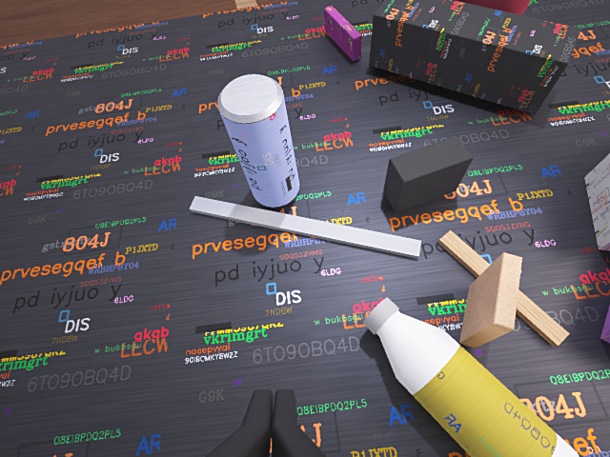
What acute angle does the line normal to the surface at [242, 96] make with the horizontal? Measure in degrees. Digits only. 90
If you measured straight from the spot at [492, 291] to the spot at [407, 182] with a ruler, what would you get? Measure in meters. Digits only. 0.117
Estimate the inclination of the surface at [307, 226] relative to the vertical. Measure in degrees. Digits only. 90
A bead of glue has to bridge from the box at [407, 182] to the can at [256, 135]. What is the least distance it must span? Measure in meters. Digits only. 0.091
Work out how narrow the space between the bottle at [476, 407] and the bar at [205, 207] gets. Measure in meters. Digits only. 0.057
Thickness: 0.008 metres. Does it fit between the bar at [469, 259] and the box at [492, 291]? No.
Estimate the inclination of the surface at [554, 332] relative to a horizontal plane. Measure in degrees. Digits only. 1
